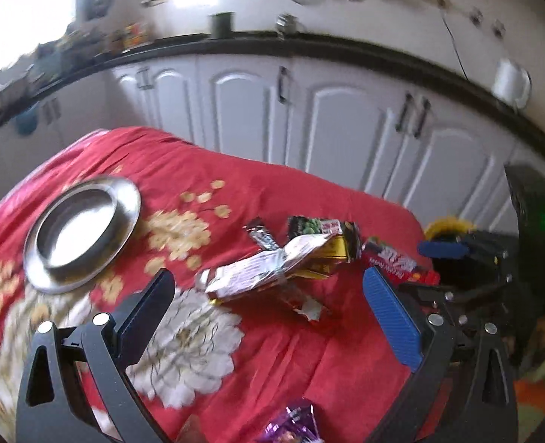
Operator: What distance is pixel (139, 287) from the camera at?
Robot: Close to 18.5 cm.
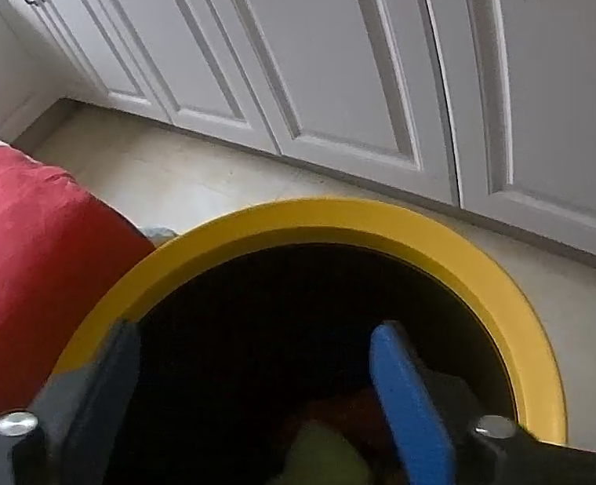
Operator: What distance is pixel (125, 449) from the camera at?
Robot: Close to 27.9 cm.
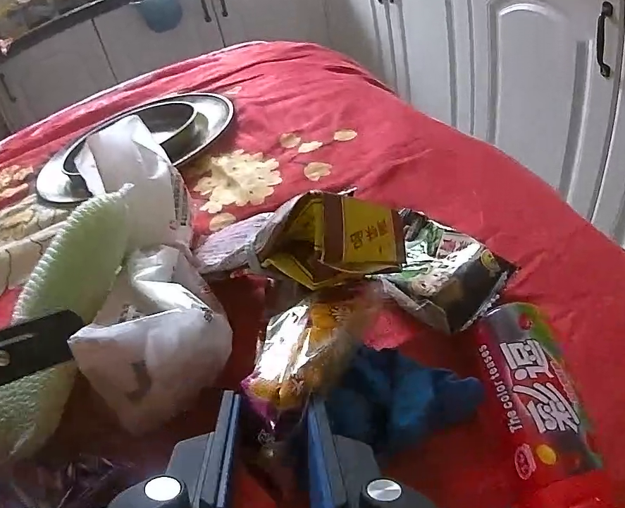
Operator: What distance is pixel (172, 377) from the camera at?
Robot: Close to 14.0 cm.
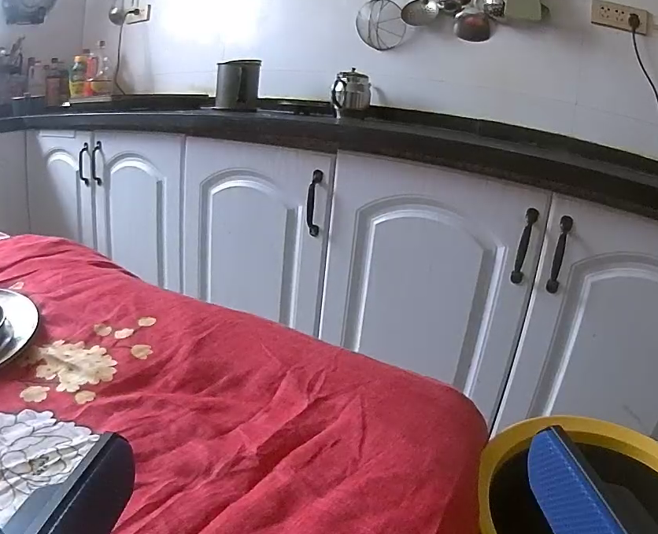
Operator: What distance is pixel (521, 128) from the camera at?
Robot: Close to 119.5 cm.
